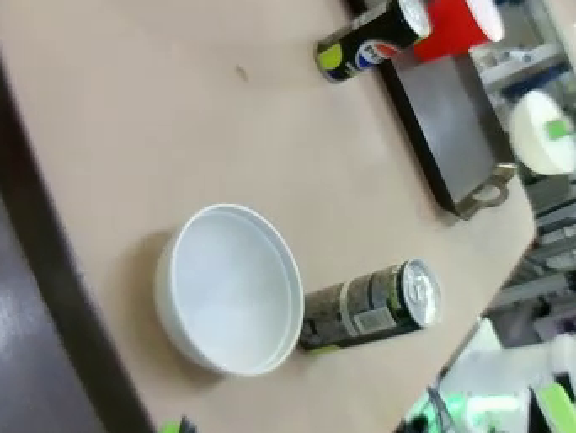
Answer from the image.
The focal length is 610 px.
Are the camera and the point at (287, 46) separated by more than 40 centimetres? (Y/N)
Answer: Y
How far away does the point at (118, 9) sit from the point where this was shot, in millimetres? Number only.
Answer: 456
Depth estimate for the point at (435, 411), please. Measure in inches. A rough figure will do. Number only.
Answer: 34
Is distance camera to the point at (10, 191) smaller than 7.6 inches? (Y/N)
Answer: N
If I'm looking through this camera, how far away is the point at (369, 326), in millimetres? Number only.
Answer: 430
